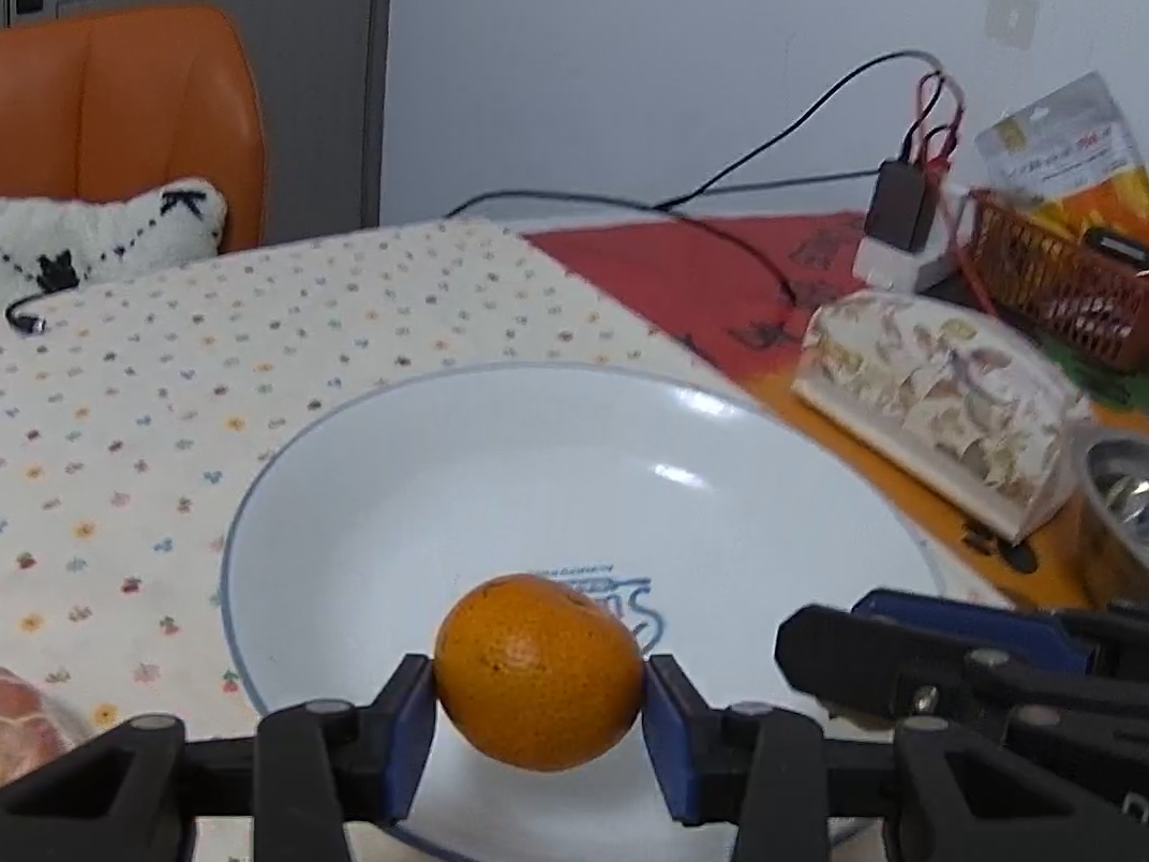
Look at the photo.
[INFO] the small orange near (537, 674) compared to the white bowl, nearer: the small orange
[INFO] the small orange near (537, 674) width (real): 3.9cm
